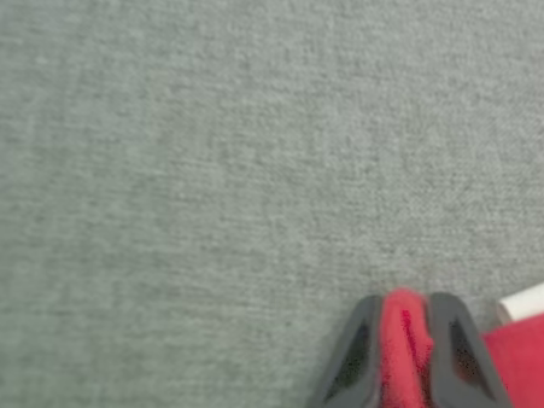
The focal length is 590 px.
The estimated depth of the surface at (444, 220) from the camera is 4.4 inches.
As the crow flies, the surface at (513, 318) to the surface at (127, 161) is 2.9 inches.
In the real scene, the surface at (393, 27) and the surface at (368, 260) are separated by 2.5 inches, point to point.
